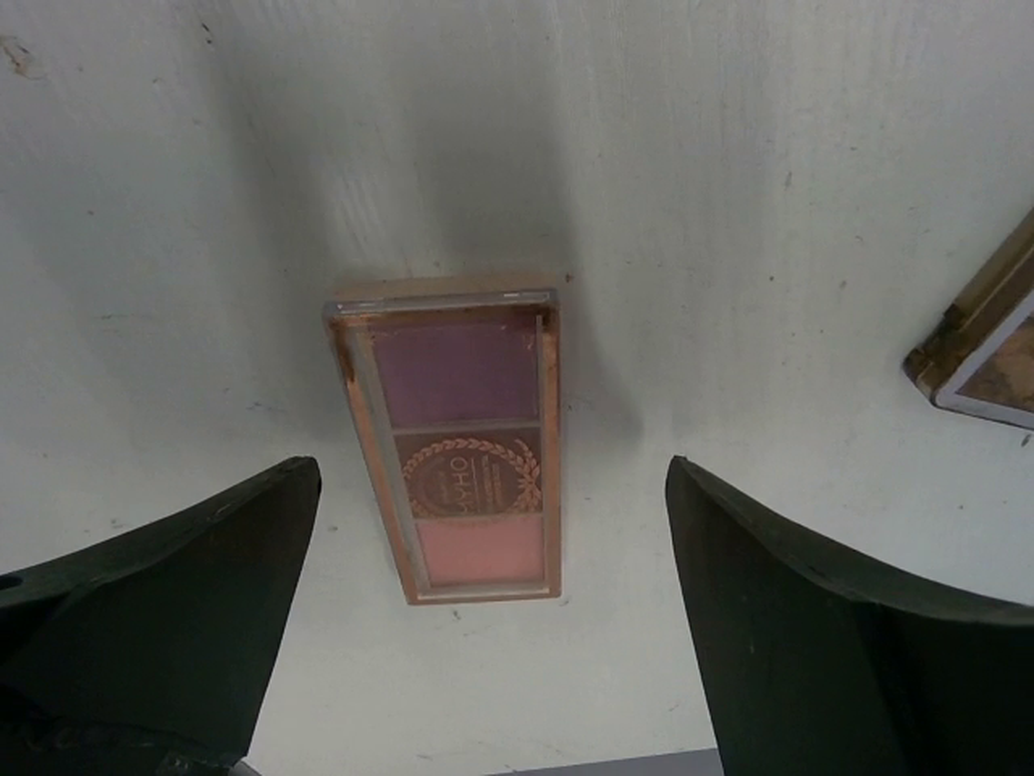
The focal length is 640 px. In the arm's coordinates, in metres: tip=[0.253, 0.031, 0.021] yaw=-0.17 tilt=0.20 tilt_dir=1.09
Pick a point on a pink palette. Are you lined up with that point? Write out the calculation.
Pink palette: at (449, 371)
Spot straight below the gripper: (490, 448)
Offset right in the picture ≈ -0.008 m
Offset up in the picture ≈ 0.024 m
Picture right, in the arm's axes = (cos(yaw), sin(yaw)) = (cos(-0.17), sin(-0.17)) = (0.986, -0.169)
Picture up, in the arm's axes = (-sin(yaw), cos(yaw)) = (0.169, 0.986)
Move = offset right × picture right + offset up × picture up = -0.008 × (0.986, -0.169) + 0.024 × (0.169, 0.986) = (-0.004, 0.025) m
New position = tip + move = (0.253, 0.031) + (-0.004, 0.025) = (0.249, 0.056) m
Length of the move = √((-0.004)² + 0.025²) = 0.025 m
Lined up (within 0.02 m)? 0.025 ≥ 0.02, so no
